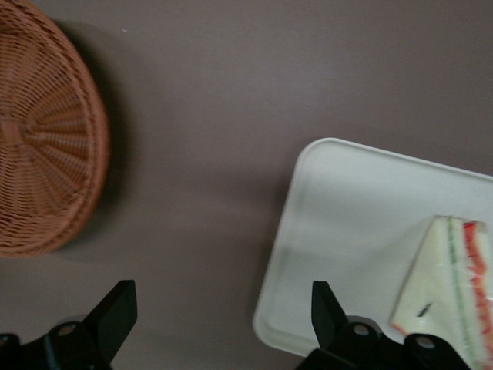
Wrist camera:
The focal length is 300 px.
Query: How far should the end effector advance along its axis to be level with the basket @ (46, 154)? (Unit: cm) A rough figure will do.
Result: Estimated 21 centimetres.
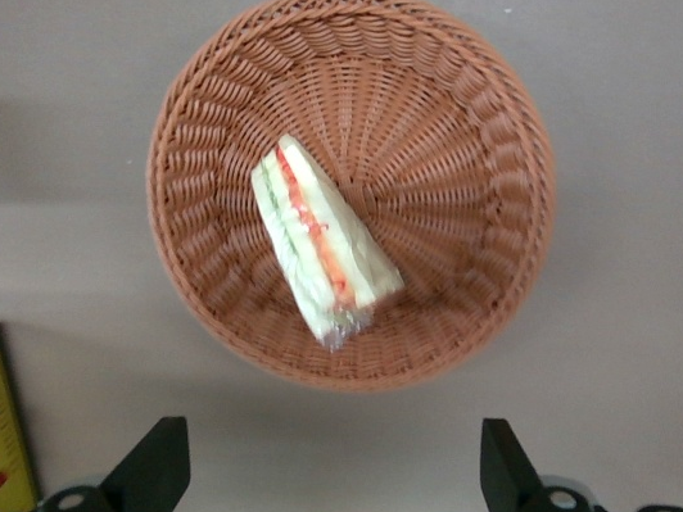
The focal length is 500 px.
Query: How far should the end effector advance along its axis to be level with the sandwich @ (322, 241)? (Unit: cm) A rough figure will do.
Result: Estimated 17 centimetres.
